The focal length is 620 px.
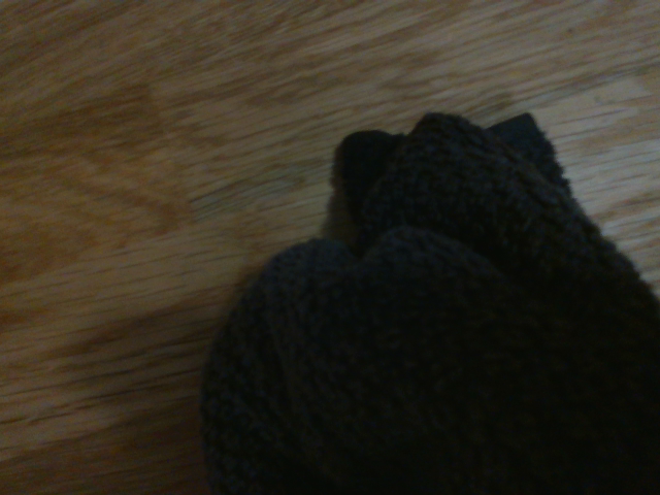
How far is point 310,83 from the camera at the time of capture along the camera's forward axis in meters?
0.153

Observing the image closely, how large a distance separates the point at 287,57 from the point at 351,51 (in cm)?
1.6

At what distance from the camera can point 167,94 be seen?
15.8 centimetres

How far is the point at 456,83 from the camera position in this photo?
5.85 inches

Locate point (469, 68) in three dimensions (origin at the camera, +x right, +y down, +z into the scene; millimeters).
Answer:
(33, -43, 149)

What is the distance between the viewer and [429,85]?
149 mm

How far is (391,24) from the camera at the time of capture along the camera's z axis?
153 mm

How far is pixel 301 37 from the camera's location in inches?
6.12

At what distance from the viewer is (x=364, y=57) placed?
153mm

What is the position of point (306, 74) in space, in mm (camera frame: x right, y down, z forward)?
(-6, -43, 154)

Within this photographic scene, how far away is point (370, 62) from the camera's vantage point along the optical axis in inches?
5.99

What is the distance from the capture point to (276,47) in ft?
0.511

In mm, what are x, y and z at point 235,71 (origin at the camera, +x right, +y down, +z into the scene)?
(-23, -44, 156)
